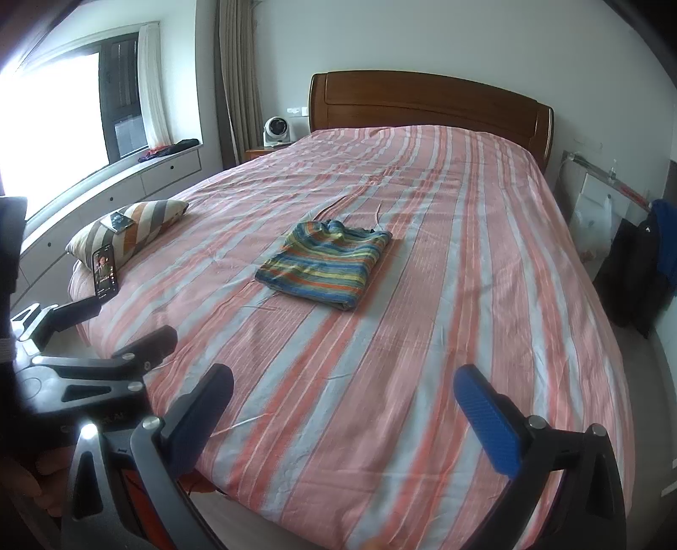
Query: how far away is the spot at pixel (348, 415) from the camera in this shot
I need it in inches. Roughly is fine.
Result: 11 inches
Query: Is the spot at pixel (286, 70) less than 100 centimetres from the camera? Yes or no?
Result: No
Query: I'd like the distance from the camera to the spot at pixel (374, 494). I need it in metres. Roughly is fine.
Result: 0.20 metres
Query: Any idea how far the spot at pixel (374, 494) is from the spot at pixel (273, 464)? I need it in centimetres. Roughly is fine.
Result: 12 centimetres
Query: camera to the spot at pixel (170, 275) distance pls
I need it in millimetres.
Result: 497 millimetres
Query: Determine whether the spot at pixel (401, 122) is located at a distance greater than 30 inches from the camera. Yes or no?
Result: Yes
